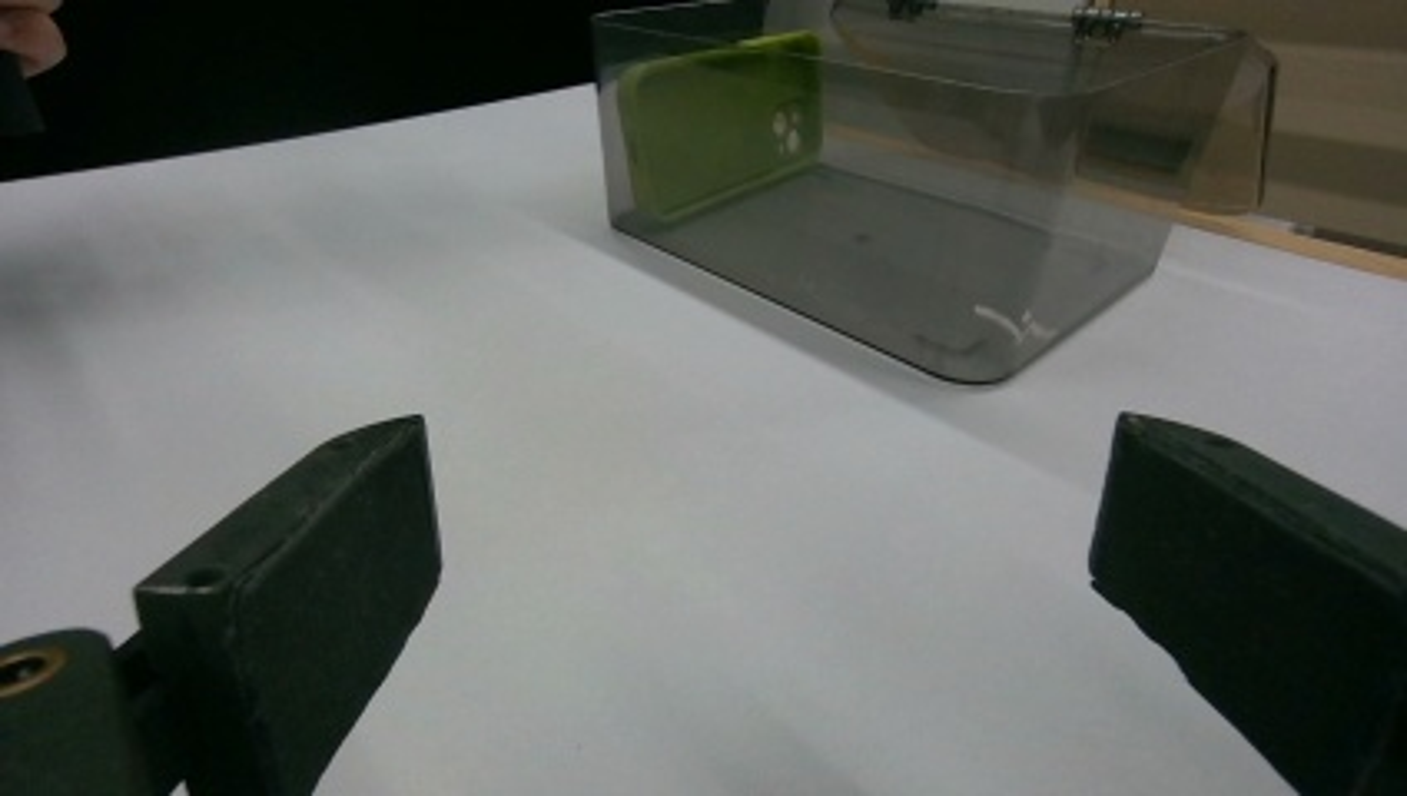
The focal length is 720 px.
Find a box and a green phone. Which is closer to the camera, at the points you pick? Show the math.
Box: pixel (907, 160), depth ~ 22.7 cm
Green phone: pixel (721, 107), depth ~ 27.9 cm
Compare the depths: 22.7 < 27.9
Closer: box
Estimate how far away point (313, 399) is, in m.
0.251
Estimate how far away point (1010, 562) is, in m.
0.187
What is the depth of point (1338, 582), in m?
0.064
